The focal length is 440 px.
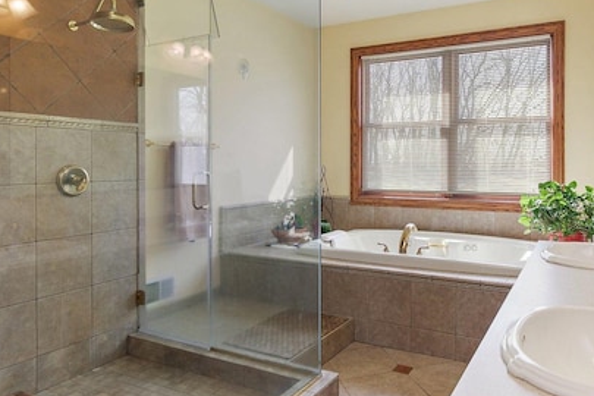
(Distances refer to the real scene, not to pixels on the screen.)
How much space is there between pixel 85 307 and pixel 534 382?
8.00ft

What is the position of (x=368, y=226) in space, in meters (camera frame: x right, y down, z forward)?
(0.71, 0.27, 4.22)

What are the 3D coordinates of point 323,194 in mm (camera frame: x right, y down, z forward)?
(288, -47, 4516)

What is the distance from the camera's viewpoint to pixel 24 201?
2356 millimetres

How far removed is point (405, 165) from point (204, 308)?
89.7 inches

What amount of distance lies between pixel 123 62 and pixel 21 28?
1.81 ft

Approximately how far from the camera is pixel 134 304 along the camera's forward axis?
2.87 metres

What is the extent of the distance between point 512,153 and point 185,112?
2.63 m

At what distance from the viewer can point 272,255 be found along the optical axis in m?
2.62

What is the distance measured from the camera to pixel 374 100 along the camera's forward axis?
13.8 feet

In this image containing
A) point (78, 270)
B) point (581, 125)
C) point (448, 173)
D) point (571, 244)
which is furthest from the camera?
point (448, 173)

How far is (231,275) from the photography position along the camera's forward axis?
2.73 meters

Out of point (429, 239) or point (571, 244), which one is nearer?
point (571, 244)

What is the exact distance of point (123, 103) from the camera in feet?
9.04

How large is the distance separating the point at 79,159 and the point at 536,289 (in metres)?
2.33

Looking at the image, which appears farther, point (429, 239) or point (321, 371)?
point (429, 239)

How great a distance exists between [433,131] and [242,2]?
6.71 ft

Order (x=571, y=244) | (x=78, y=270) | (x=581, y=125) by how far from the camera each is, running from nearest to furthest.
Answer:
1. (x=571, y=244)
2. (x=78, y=270)
3. (x=581, y=125)

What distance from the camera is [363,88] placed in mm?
4263

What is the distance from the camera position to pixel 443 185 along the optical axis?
390 cm

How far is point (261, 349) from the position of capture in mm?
2370

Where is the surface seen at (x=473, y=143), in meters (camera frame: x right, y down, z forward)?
(1.57, -0.49, 3.73)

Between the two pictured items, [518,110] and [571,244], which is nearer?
[571,244]
